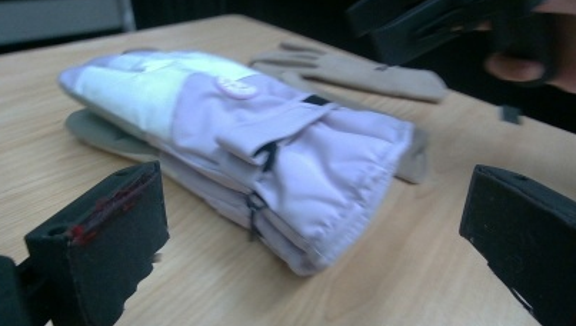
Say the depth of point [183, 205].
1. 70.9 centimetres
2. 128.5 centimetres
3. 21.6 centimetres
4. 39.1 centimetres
3.
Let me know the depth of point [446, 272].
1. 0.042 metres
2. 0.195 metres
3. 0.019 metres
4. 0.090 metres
2.
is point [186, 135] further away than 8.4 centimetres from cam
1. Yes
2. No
1.
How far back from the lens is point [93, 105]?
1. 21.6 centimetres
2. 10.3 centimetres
1.
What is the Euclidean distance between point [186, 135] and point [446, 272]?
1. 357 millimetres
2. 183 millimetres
2.
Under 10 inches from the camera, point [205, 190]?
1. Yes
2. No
1.
